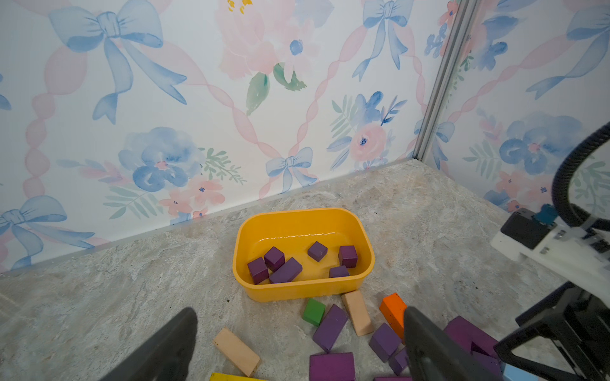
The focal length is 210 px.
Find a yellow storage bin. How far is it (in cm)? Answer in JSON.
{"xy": [297, 290], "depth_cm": 34.3}
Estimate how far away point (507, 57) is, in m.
0.53
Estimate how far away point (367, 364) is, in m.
0.31
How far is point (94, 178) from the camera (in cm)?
42.8
